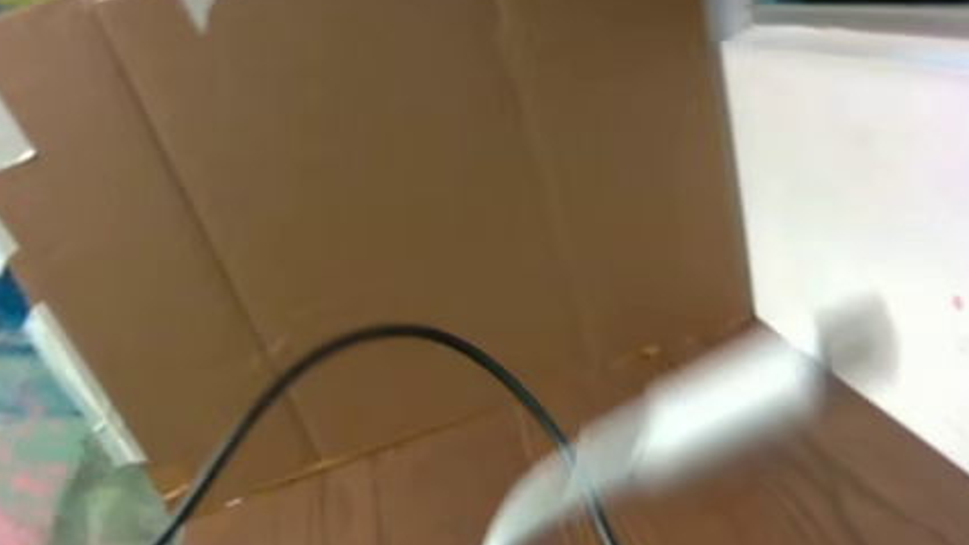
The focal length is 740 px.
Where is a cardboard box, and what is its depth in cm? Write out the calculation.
Position in the image: (418, 149)
Endpoints: (13, 264), (716, 80)
Span in pixels = √((716 - 13)² + (264 - 80)²) = 727 px
Physical span ≈ 81.1 cm
Depth = focal length × physical span / span in pixels = 740 × 81.1 / 727 = 82.6 cm
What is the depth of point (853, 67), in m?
0.615
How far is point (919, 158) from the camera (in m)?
0.575
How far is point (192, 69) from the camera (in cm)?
74.9
